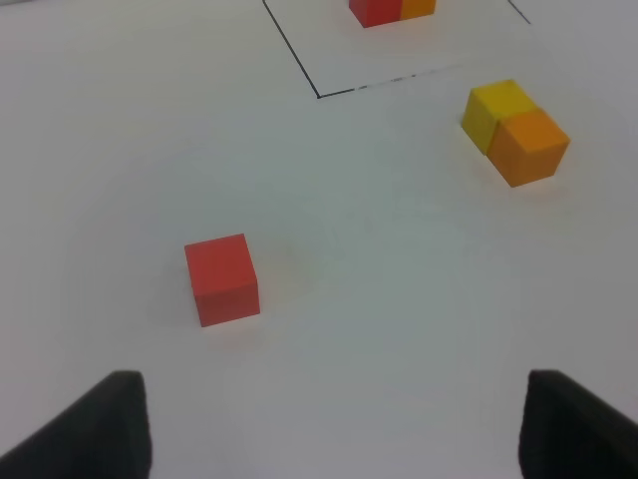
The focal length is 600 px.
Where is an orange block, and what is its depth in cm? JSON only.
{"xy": [528, 149], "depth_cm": 45.4}
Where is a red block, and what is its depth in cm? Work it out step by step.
Pixel: (220, 263)
Edge pixels: (214, 240), (233, 319)
Size in the image = sqrt((233 - 214)**2 + (319 - 240)**2) = 81 px
True size ~ 5.4 cm
Distance from the camera = focal length * true size / size in the image = 600 * 5.4 / 81 = 40.0 cm
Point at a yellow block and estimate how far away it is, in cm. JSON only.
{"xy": [494, 102], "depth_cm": 48.4}
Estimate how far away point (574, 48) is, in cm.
59.8
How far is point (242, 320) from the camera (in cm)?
40.7
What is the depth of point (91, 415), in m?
0.101
